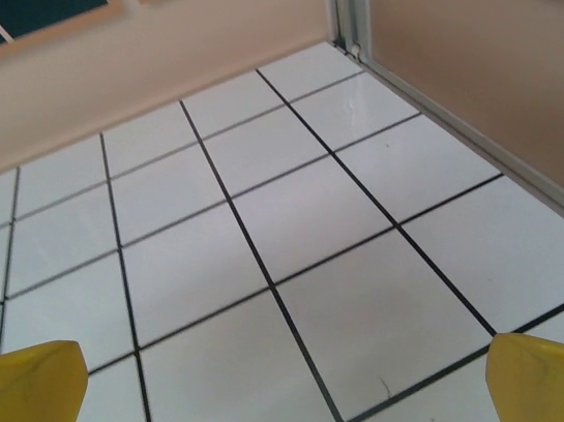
By my estimate, the spot at (481, 411) is 20.9 cm from the camera.
The spot at (263, 116) and the spot at (350, 320) sit about 25.1 cm from each other.
A straight line from the spot at (89, 200) to the spot at (17, 232) would be 7.3 cm long.
The additional distance from the camera to the spot at (263, 116), beyond the spot at (350, 320), is 17.5 cm.
The spot at (319, 353) is at a depth of 24.6 cm.
The camera depth at the spot at (100, 79) is 47.4 cm.
In camera coordinates, the spot at (17, 232) has a depth of 38.2 cm.
